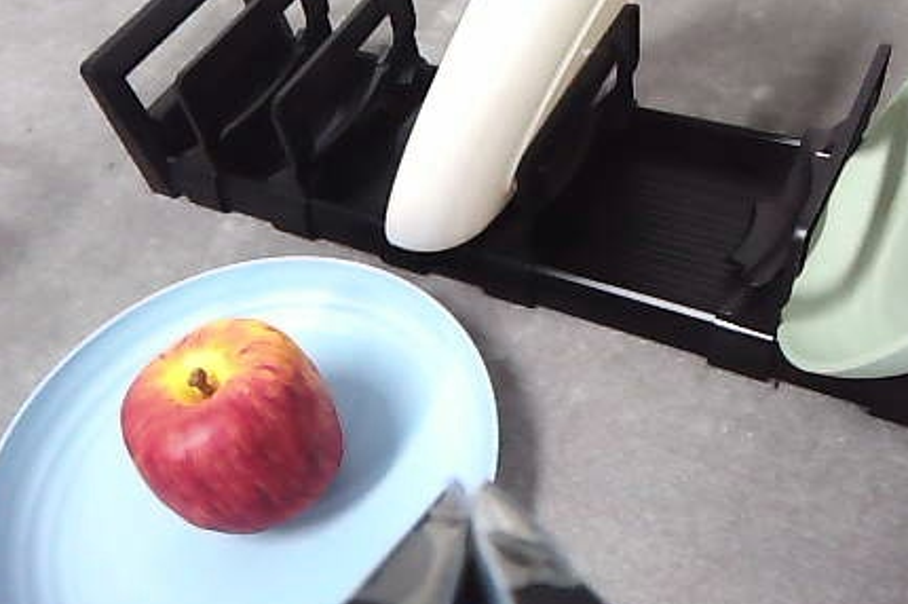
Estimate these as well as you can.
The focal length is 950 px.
Q: How wide is the apple from the gripper's point of view?
(A) 65 millimeters
(B) 30 millimeters
A: (A) 65 millimeters
